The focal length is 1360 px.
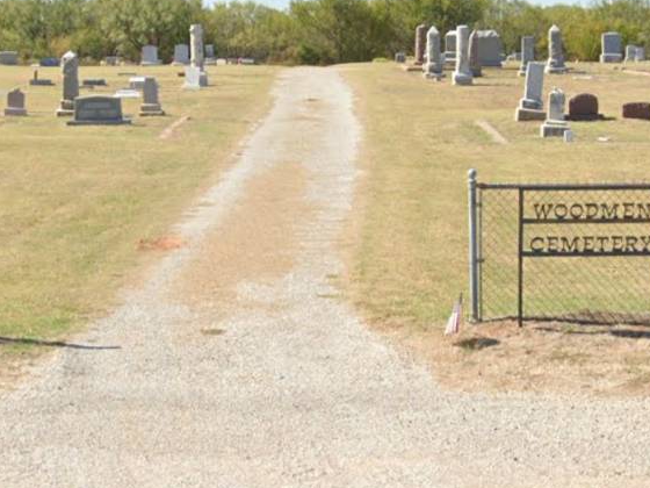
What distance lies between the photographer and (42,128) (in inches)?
1322

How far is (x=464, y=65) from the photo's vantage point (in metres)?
50.1

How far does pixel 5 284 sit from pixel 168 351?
3.76 m

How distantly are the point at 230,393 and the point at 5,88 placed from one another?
41.3m

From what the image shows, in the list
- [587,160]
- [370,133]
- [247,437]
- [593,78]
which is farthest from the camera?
[593,78]

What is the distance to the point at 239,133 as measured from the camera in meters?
32.4

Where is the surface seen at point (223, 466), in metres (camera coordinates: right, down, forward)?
(-0.63, 1.39, 8.52)

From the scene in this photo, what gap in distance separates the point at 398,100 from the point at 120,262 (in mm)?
28050

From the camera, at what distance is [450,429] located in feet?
30.4

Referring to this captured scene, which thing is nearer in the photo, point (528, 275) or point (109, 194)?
point (528, 275)

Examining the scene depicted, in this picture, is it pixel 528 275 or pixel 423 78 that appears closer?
pixel 528 275

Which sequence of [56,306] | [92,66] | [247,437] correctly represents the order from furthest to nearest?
[92,66] > [56,306] > [247,437]

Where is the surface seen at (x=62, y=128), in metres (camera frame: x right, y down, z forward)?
(-6.45, -2.83, 33.45)

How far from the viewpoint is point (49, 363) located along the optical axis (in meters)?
10.9

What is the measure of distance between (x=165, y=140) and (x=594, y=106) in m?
11.5

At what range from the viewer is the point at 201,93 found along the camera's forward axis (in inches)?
1842

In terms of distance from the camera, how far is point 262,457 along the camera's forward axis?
8699 mm

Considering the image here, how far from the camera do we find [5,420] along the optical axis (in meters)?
9.45

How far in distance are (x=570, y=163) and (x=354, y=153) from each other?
175 inches

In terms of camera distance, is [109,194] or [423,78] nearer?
[109,194]

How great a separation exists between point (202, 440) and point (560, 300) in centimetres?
557

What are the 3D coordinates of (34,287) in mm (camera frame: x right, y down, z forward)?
(-3019, 452, 14146)

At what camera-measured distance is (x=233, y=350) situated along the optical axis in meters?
11.4
